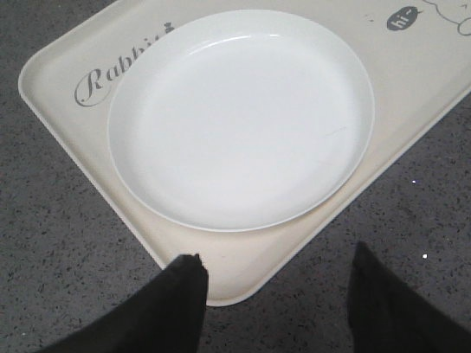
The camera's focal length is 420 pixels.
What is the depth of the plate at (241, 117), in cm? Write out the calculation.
Actual size: about 18.3 cm
Edge pixels: (108, 120), (373, 120)
Size in the image = 373 - 108 = 265 px
Depth = focal length * actual size / size in the image = 420 * 18.3 / 265 = 29.0 cm
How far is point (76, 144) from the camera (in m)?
0.314
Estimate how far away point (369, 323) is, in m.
0.103
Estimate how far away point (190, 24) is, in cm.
33.2
